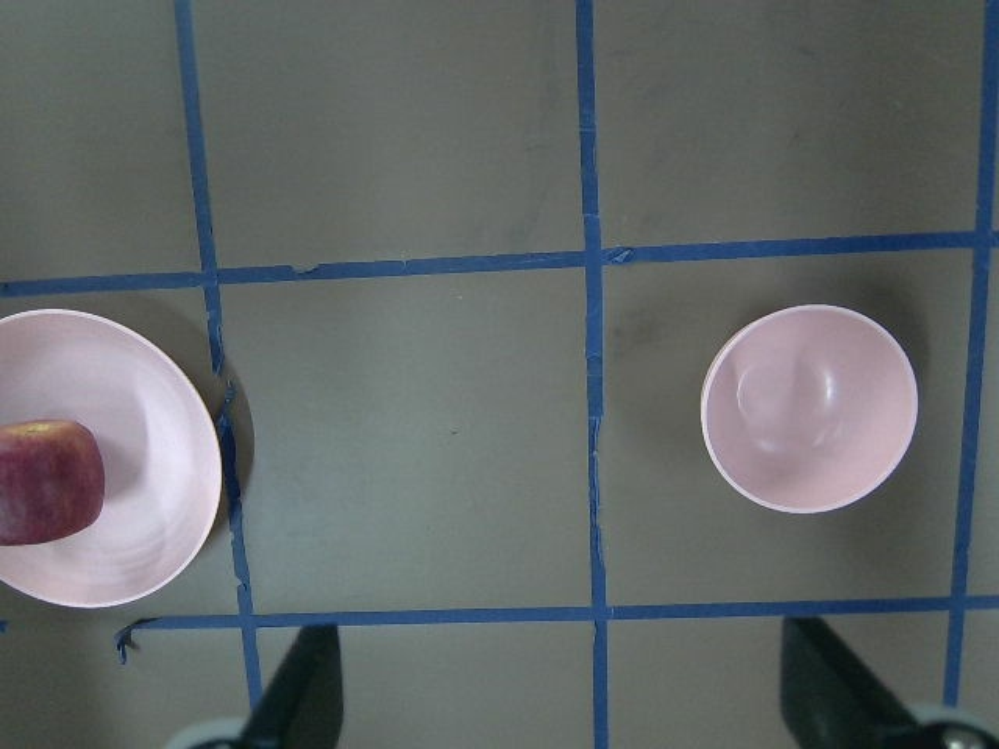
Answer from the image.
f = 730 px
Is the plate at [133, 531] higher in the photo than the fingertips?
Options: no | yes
yes
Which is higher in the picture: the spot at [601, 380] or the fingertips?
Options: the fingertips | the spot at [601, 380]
the spot at [601, 380]
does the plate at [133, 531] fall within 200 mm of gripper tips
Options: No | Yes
No
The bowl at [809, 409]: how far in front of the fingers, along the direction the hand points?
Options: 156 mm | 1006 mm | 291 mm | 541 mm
291 mm
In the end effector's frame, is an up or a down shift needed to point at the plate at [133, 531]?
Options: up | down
down
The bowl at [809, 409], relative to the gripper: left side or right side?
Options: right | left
right
